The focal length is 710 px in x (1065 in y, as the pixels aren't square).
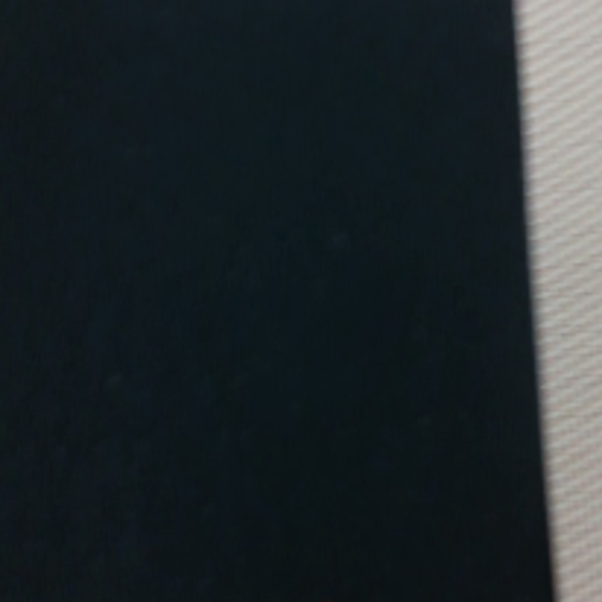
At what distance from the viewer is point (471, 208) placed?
0.188 metres

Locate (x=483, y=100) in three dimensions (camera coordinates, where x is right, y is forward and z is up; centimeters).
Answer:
(4.8, 18.8, 3.5)

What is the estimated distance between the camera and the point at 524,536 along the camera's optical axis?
18.6 centimetres

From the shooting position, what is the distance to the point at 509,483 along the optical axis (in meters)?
0.186

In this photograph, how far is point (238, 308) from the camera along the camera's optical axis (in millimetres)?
188

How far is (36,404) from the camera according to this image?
7.42 inches

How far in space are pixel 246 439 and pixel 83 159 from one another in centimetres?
6.5

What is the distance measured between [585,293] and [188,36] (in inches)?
4.45

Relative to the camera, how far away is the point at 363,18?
18.9cm

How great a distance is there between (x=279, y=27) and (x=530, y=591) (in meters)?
0.117

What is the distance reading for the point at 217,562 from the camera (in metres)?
0.187

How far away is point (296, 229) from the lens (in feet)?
0.618

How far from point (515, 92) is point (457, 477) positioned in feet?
0.226

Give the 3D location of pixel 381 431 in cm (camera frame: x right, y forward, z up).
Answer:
(2.1, 18.7, -2.3)

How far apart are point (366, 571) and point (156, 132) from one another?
0.094m

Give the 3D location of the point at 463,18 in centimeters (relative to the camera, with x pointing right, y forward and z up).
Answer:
(4.3, 18.8, 4.9)

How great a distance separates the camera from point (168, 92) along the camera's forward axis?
0.189m
